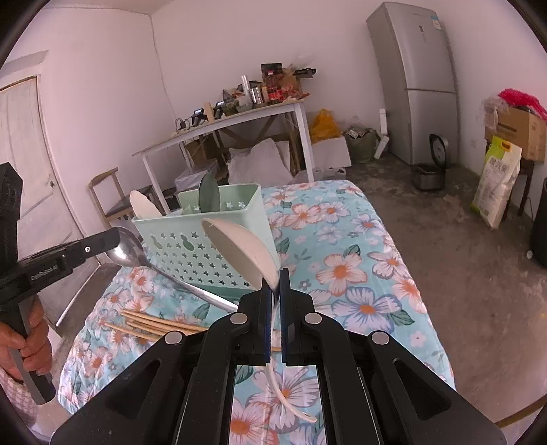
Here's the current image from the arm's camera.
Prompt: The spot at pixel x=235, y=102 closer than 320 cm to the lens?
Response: yes

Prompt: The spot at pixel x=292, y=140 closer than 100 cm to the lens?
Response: no

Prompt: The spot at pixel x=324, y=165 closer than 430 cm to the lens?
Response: yes

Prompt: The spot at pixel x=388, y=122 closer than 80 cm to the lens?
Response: no

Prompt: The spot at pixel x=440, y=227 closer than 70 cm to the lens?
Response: no

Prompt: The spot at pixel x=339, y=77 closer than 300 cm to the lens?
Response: yes

